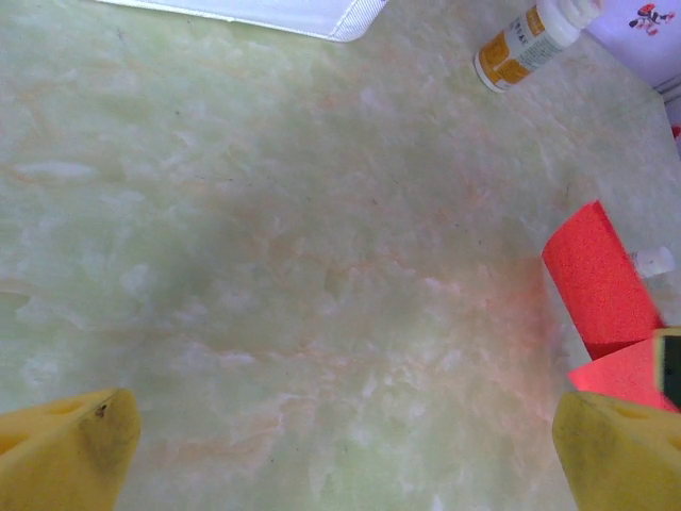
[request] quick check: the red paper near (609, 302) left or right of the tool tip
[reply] right
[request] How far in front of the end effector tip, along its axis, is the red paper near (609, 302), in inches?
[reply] 7.2
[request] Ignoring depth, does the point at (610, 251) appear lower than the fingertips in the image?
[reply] no
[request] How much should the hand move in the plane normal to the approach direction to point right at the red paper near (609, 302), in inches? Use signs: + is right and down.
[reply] 7.5, 4.2
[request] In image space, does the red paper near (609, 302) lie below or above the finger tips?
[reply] above
